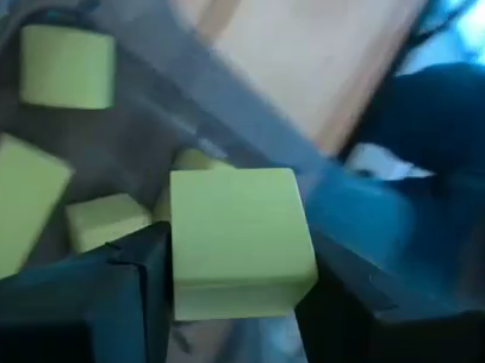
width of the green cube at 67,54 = 0.037 m
